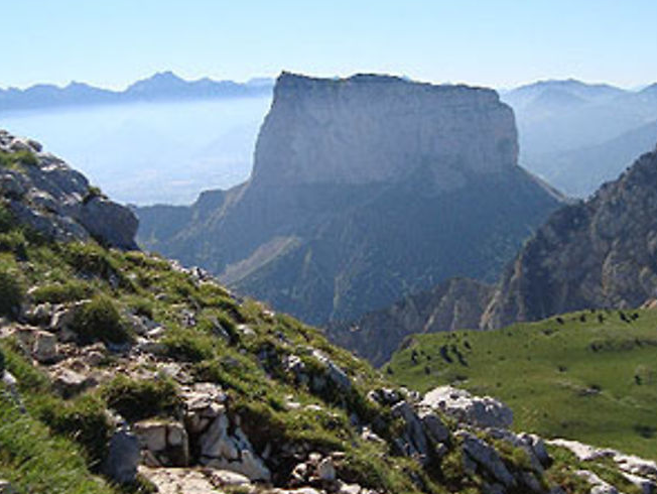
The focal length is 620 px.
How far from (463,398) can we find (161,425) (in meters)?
19.7

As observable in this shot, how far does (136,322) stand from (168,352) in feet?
5.98

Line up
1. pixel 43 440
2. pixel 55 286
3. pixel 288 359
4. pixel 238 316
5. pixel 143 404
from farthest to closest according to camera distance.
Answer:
pixel 238 316, pixel 288 359, pixel 55 286, pixel 143 404, pixel 43 440

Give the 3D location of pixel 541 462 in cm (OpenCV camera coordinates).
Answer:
(775, 783, 2169)

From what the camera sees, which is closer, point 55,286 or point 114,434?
point 114,434

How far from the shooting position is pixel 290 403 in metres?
16.1

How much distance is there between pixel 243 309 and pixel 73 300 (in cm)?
882

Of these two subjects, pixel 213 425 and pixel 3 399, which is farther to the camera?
pixel 213 425

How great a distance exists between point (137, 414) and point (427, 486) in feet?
26.3

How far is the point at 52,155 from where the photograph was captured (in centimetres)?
3210

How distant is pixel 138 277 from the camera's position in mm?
23601

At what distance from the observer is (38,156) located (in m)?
30.4

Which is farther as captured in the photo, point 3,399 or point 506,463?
point 506,463

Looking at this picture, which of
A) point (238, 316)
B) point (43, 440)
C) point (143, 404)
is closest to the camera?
point (43, 440)

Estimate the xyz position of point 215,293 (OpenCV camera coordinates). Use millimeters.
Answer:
(-4630, 1958, 25427)

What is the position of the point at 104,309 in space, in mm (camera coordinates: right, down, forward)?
(-5682, 1599, 15843)

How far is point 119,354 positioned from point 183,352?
5.93 feet

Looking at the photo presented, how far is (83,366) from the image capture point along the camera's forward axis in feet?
44.3

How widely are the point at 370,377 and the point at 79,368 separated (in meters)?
13.3

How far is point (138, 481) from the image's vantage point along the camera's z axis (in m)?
9.79

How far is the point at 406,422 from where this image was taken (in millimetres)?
19215

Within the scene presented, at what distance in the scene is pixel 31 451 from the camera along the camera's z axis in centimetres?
833

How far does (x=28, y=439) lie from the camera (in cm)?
848
